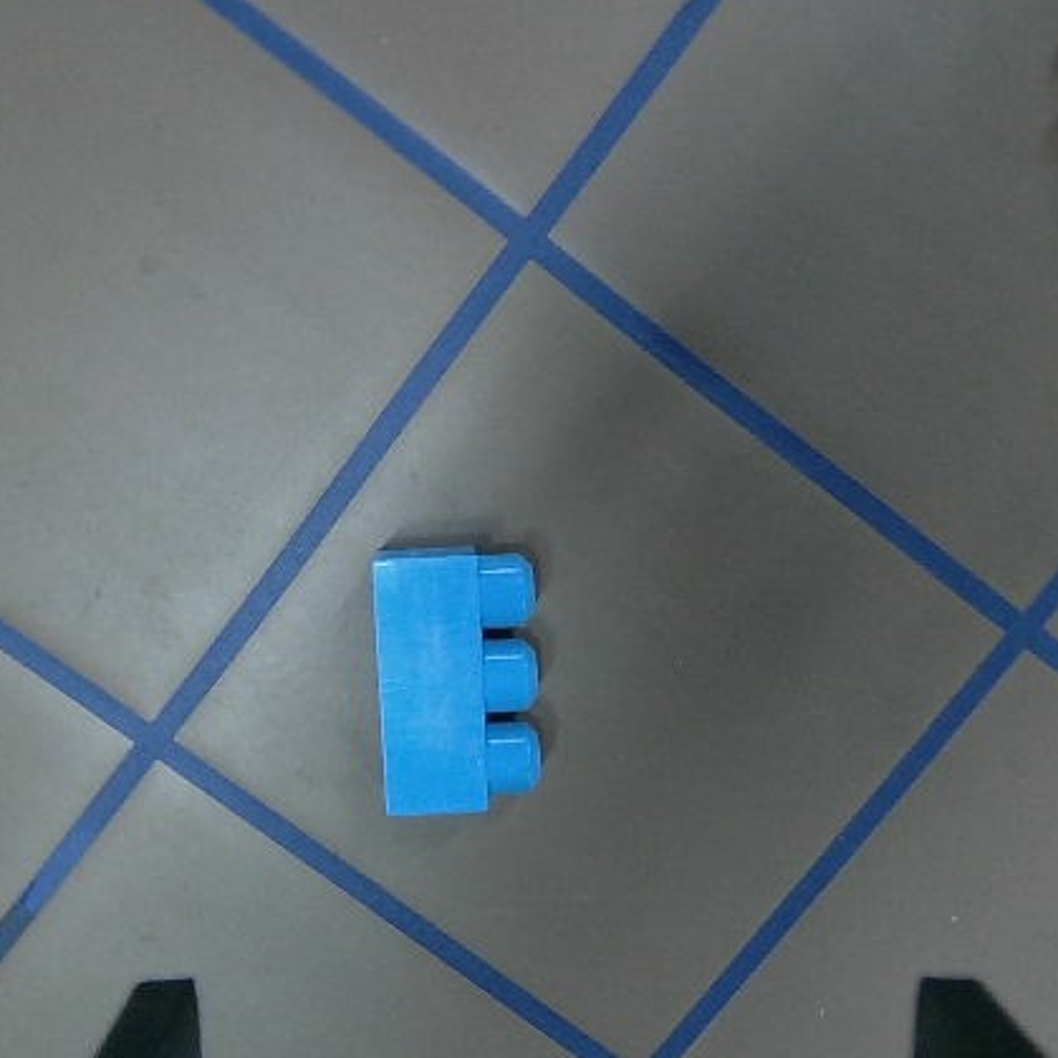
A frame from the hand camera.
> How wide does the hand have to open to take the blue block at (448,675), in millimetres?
Something like 57 mm.
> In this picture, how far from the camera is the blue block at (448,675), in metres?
0.420 m, roughly.
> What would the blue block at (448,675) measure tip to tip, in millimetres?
Probably 96 mm.
